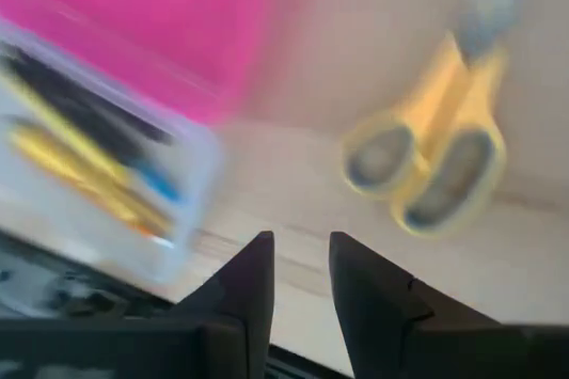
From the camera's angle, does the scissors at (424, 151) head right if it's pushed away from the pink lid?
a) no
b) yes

b)

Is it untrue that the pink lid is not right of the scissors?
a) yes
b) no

b)

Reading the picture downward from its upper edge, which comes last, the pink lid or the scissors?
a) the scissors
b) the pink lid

a)

